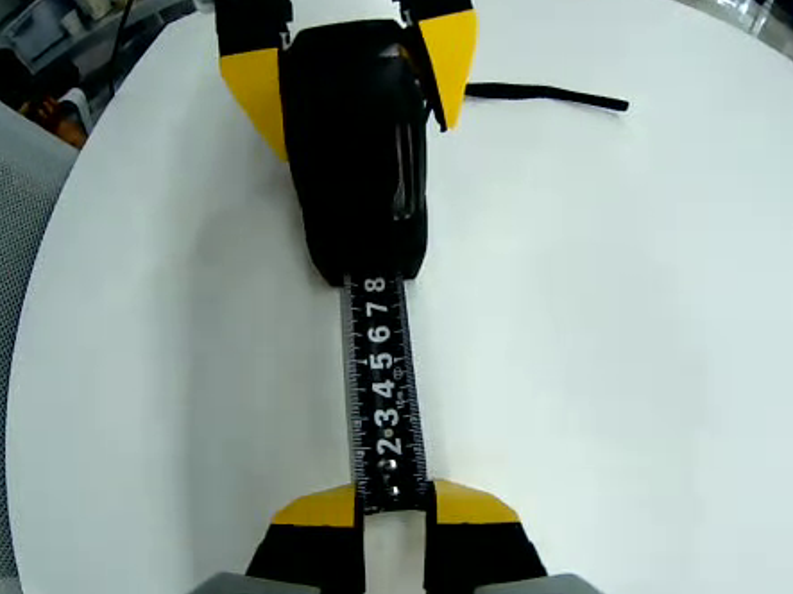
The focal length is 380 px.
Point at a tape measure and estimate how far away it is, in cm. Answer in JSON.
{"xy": [387, 446], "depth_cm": 11.8}
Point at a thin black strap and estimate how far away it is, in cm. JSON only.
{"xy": [478, 90], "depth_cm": 19.5}
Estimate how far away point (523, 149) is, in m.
0.180
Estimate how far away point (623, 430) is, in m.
0.123
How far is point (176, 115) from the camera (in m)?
0.225
